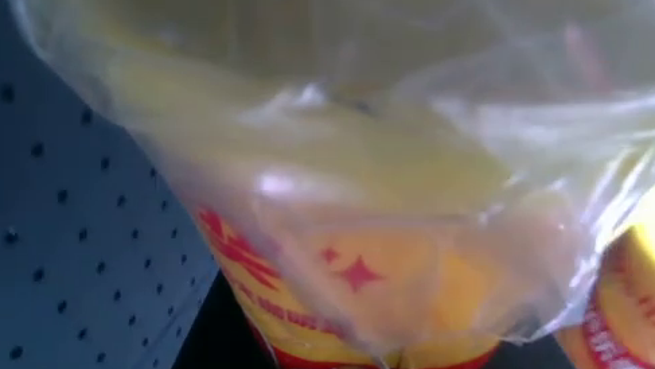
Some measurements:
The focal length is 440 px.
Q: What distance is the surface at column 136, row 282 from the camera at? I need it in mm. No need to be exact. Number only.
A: 253
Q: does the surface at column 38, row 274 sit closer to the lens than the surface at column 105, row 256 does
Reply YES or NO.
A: YES
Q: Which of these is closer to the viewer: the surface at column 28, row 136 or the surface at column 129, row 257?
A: surface at column 28, row 136
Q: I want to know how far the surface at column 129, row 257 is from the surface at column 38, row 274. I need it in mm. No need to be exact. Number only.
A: 52
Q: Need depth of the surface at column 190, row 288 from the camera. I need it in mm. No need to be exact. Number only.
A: 306
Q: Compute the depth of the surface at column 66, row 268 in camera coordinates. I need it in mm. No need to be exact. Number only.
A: 206
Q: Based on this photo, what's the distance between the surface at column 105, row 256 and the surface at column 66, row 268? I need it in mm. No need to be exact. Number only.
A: 22
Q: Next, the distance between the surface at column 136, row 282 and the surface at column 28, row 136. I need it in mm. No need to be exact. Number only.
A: 109
